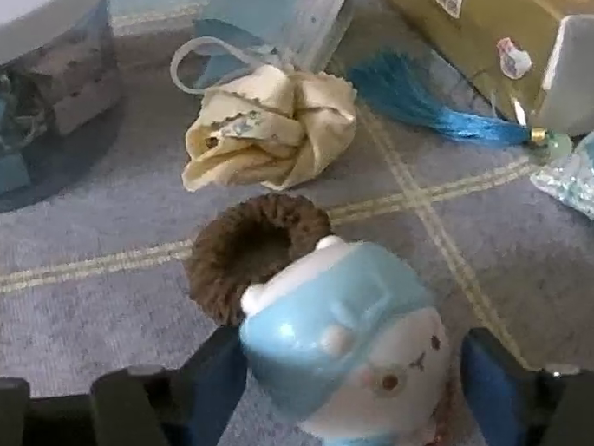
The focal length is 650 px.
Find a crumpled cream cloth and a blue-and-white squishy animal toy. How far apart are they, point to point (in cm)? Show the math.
Crumpled cream cloth: pixel (269, 126), depth ≈ 20.3 cm
Blue-and-white squishy animal toy: pixel (351, 351), depth ≈ 12.6 cm
Offset across the image ≈ 5.8 cm
Depth offset = 20.3 - 12.6 = 7.7 cm
Straight-line distance = sqrt(offset across the image^2 + depth offset^2) = sqrt(5.8^2 + 7.7^2) = 9.6 cm
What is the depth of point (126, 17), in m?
0.301
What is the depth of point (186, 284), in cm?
18.8
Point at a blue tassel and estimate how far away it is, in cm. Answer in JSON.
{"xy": [434, 108], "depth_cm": 25.4}
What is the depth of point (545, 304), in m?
0.193
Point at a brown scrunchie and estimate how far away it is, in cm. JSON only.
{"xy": [260, 256], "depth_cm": 18.9}
